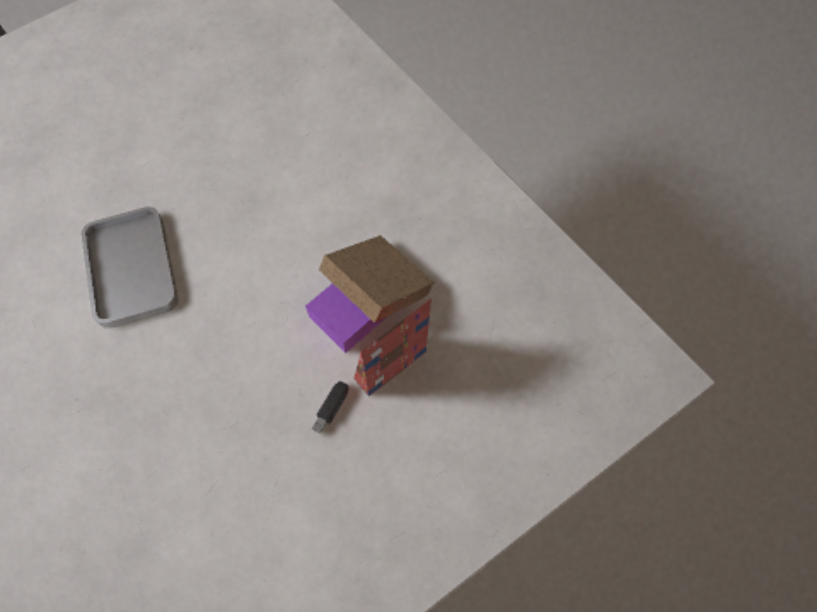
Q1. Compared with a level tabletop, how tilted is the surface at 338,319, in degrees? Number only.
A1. 0

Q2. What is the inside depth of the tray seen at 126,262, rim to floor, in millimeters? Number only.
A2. 8

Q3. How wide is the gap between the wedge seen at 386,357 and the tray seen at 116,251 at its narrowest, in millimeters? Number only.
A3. 188

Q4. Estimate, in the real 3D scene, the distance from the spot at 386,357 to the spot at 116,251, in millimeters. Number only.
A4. 309

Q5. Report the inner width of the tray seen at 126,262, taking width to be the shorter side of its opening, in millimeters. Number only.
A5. 70

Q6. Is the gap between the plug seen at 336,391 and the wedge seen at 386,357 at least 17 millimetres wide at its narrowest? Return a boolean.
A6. false

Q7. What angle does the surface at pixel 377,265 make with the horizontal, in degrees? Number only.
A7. 31

